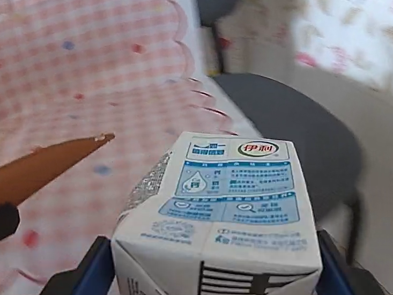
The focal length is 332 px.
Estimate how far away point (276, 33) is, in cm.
75.9
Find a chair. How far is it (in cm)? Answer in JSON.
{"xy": [285, 114], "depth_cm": 39.2}
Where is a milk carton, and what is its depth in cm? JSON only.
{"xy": [219, 237], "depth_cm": 10.5}
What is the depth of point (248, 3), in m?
0.815
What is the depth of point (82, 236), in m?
0.252
